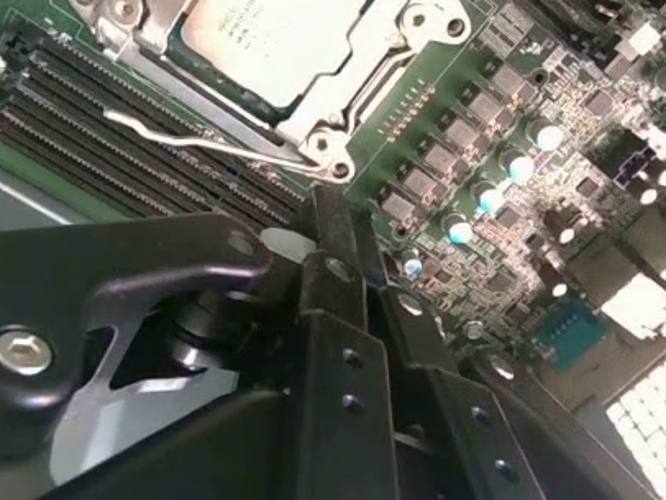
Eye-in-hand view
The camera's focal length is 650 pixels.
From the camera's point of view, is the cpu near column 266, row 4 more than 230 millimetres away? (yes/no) no
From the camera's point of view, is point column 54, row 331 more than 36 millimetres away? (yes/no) yes
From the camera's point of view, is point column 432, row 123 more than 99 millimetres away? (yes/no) yes
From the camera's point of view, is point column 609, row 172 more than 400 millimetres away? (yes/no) no
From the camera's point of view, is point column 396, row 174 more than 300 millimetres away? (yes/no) no
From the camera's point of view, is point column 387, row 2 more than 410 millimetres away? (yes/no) no
